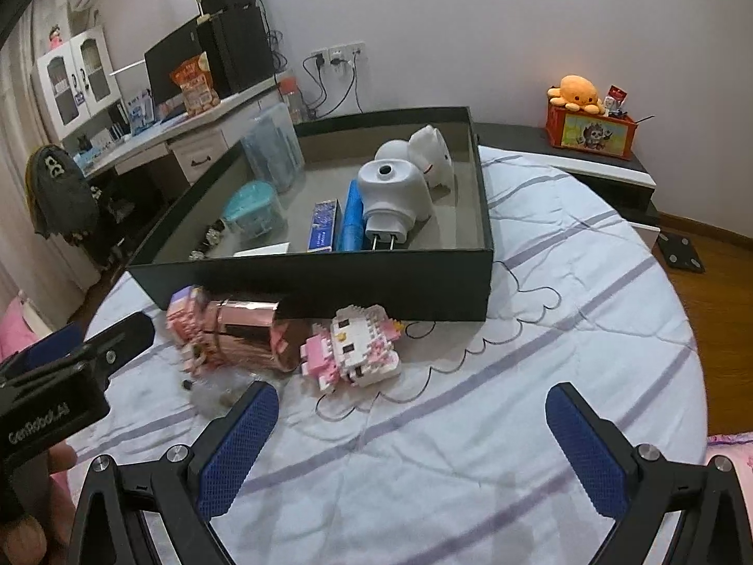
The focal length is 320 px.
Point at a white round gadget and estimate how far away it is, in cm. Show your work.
Location: (394, 191)
Edges: (389, 158), (402, 242)
Size in the image = √((402 - 389)² + (242 - 158)²) = 85 px
Real size ≈ 6.0 cm
Depth = focal length × real size / size in the image = 320 × 6.0 / 85 = 22.6 cm
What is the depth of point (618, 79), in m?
0.856
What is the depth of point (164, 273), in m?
0.181
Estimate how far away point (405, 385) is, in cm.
16.4
